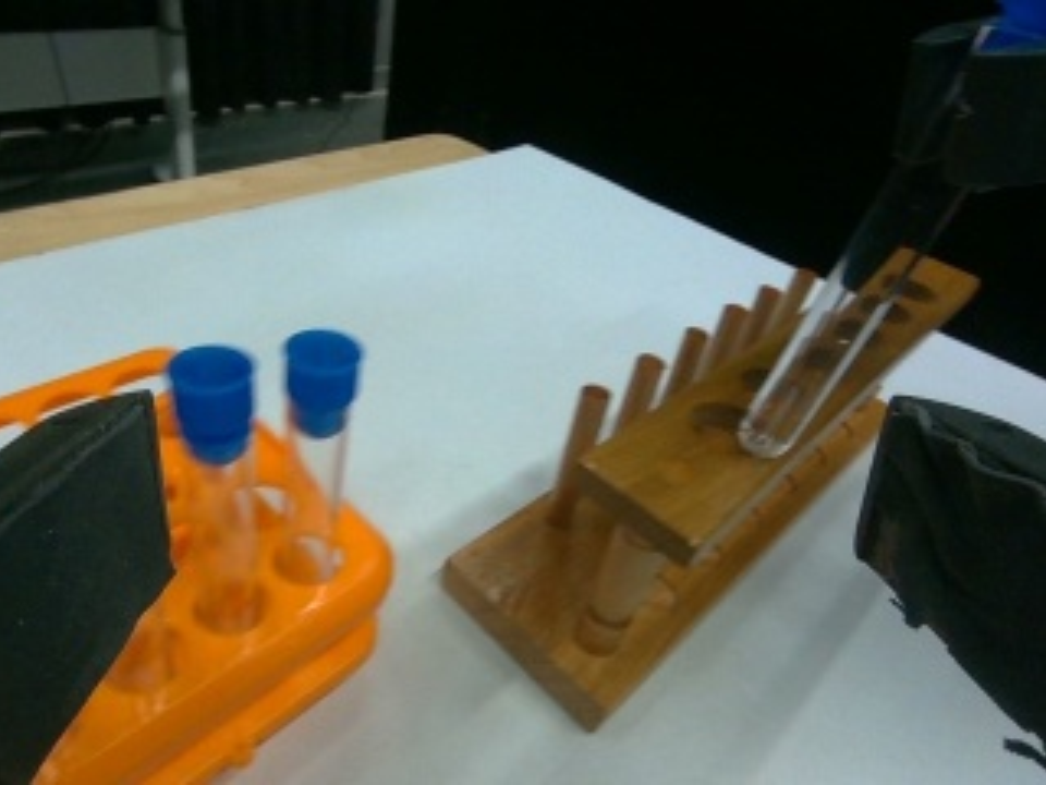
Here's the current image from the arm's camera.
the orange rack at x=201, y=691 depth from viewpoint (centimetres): 15
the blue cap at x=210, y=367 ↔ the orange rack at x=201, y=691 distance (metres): 0.07
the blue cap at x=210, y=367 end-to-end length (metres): 0.02
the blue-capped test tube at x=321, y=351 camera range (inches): 6
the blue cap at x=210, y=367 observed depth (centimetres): 13
